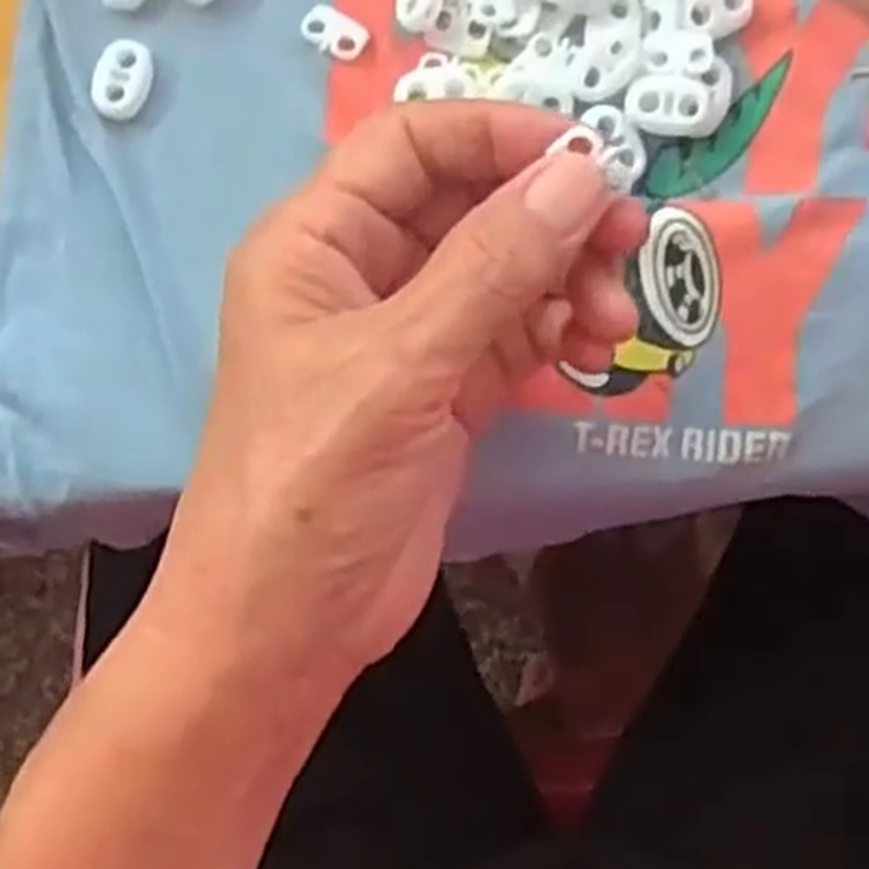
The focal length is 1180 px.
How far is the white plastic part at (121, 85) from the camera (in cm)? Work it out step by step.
Edges: (121, 38), (121, 122)
True size ≈ 2.4 cm
Size in the image = 122 - 38 = 84 px
Distance = focal length × true size / size in the image = 1180 × 2.4 / 84 = 33.7 cm
